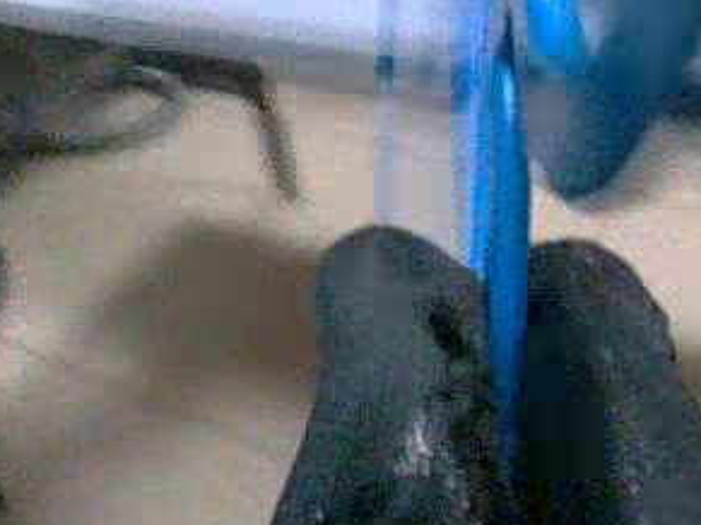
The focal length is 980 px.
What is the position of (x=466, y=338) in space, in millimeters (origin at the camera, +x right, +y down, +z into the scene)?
(9, 6, 73)

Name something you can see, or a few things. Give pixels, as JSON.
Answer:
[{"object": "blue hanger", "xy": [490, 66]}]

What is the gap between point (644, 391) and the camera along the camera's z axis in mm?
68

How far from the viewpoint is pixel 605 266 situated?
0.082m

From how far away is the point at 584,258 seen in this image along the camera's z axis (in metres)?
0.083

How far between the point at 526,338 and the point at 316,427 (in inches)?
0.82

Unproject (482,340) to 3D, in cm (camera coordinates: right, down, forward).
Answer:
(1.0, 0.6, 7.5)

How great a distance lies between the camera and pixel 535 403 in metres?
0.073

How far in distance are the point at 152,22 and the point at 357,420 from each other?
26.9cm

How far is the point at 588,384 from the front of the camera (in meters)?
0.069

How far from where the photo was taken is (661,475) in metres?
0.061

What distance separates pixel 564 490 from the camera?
0.065 m

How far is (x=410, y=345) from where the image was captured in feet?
0.232

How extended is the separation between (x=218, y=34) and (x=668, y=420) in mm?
252
